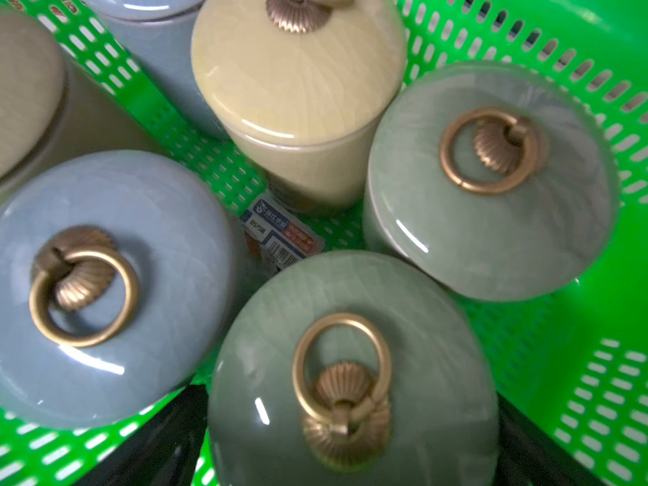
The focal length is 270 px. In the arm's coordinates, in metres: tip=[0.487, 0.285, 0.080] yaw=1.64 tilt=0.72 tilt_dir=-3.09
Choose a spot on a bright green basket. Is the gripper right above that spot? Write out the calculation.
Bright green basket: at (607, 357)
Where the gripper would land: (337, 398)
Gap right in the picture ≈ 0.137 m
Gap up in the picture ≈ 0.009 m
Picture right, in the arm's axes = (cos(yaw), sin(yaw)) = (cos(1.64), sin(1.64)) = (-0.069, 0.998)
Picture up, in the arm's axes = (-sin(yaw), cos(yaw)) = (-0.998, -0.069)
Move = gap right × picture right + gap up × picture up = 0.137 × (-0.069, 0.998) + 0.009 × (-0.998, -0.069) = (-0.018, 0.136) m
Goal = tip + move = (0.487, 0.285) + (-0.018, 0.136) = (0.469, 0.421) m
Length of the move = √((-0.018)² + 0.136²) = 0.137 m
Lined up (within 0.02 m)? 0.137 ≥ 0.02, so no
